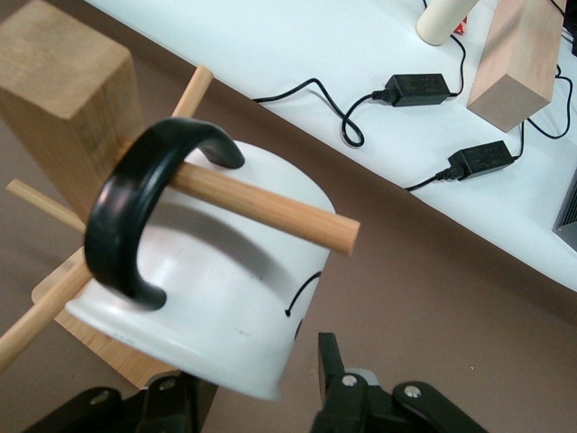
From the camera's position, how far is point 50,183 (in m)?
0.39

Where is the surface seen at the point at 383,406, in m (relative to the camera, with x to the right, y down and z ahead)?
(0.029, 0.058, 0.109)

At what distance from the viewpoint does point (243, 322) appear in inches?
4.73

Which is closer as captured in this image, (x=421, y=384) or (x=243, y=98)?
(x=421, y=384)

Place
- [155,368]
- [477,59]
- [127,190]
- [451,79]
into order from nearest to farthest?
1. [127,190]
2. [155,368]
3. [451,79]
4. [477,59]

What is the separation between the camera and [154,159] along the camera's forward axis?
94 mm

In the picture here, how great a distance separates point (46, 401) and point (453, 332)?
471mm

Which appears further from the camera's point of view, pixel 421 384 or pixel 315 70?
pixel 315 70

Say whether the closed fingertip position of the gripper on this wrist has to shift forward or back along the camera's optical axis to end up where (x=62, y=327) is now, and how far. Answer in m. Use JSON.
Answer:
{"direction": "forward", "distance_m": 0.179}

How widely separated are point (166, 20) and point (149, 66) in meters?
0.10

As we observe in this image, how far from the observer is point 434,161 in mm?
582

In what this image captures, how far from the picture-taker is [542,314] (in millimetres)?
522

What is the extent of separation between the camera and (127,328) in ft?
0.36

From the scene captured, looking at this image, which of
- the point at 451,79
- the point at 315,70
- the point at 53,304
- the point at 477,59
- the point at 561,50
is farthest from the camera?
the point at 561,50

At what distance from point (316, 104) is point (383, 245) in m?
0.24

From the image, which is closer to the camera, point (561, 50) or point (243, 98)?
point (243, 98)

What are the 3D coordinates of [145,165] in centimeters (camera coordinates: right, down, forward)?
(-3.9, -1.5, 9.3)

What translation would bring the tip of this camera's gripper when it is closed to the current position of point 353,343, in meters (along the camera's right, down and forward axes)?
(0.086, 0.087, 0.260)

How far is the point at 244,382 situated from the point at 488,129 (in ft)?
2.27

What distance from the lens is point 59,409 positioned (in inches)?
4.03

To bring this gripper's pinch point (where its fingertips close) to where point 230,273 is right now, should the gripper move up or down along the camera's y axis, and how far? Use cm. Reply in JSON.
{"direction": "up", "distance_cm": 4.4}

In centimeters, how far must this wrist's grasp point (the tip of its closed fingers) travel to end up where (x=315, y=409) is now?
26.9

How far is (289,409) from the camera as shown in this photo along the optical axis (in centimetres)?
37.9

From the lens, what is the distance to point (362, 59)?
61.1cm

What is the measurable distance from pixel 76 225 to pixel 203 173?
0.599 ft

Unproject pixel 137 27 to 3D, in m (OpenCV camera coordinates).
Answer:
(-0.223, -0.280, 0.501)

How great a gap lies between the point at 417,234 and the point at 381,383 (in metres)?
0.21
